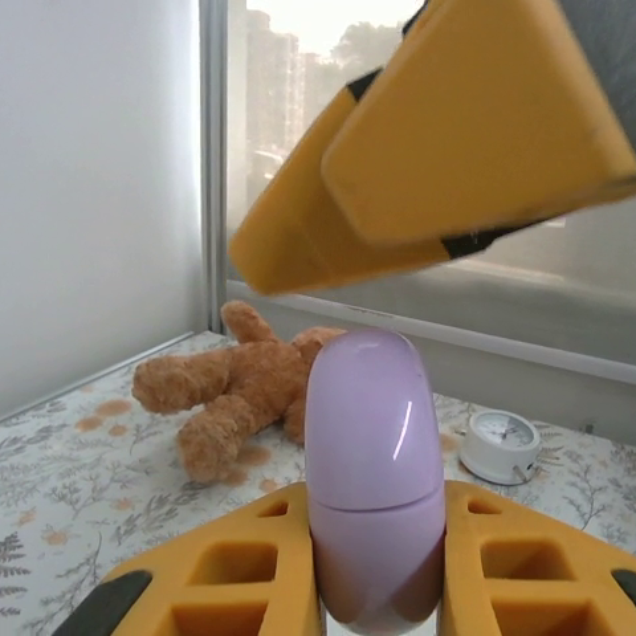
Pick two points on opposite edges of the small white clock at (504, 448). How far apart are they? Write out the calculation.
True size ≈ 8.3 cm
Endpoints: (463, 434), (537, 460)
Size in the image = sqrt((537 - 463)^2 + (460 - 434)^2) = 78 px
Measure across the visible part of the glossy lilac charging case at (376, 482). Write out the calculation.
True size ≈ 2.0 cm
Endpoints: (306, 487), (444, 478)
Size in the image = sqrt((444 - 306)^2 + (487 - 478)^2) = 138 px
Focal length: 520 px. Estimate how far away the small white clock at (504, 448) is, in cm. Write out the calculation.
Distance = focal length * true size / size in the image = 520 * 8.3 / 78 = 55.3 cm
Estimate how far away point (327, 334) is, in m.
0.681
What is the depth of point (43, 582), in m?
0.399
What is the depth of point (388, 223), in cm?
7.6
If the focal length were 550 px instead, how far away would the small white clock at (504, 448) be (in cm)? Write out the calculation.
Distance = focal length * true size / size in the image = 550 * 8.3 / 78 = 58.5 cm
